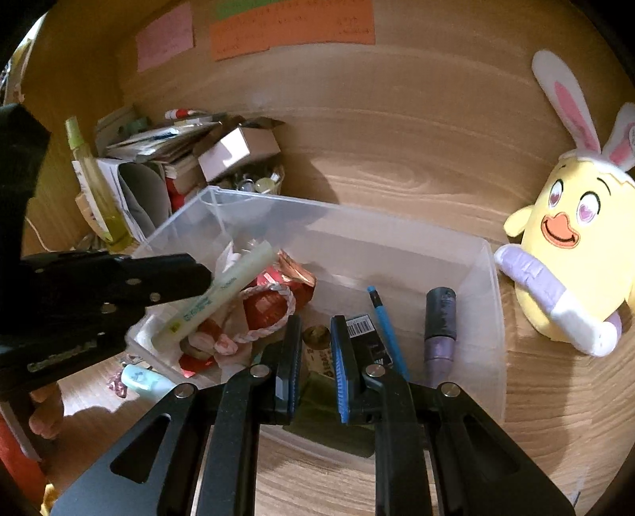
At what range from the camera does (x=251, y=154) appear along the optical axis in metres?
0.23

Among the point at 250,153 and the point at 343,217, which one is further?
the point at 250,153

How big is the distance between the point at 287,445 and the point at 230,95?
1.239 ft

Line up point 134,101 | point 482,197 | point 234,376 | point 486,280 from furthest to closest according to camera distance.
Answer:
point 134,101, point 482,197, point 486,280, point 234,376

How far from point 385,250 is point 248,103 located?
0.25 meters

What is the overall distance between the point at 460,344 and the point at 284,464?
14.9 cm

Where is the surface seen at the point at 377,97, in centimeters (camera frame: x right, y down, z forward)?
(6.7, -17.4, 20.8)

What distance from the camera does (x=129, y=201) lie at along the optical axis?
213mm

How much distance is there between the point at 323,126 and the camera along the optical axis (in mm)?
252

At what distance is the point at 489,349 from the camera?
105 millimetres

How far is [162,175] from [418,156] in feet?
0.98

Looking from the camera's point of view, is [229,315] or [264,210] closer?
[229,315]

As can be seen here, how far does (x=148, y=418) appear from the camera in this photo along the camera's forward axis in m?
0.05

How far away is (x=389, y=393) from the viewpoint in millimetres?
67

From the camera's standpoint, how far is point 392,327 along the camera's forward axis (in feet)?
0.62

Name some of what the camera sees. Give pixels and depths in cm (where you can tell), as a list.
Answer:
- pale green tube (222, 293): 14.4 cm
- blue pen (389, 329): 17.8 cm
- clear plastic bin (492, 317)
- red packet (266, 307): 18.2 cm
- purple-grey tube (438, 322): 16.2 cm

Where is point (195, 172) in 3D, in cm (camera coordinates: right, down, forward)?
(-14.5, -11.3, 26.3)

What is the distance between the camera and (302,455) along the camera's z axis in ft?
0.41
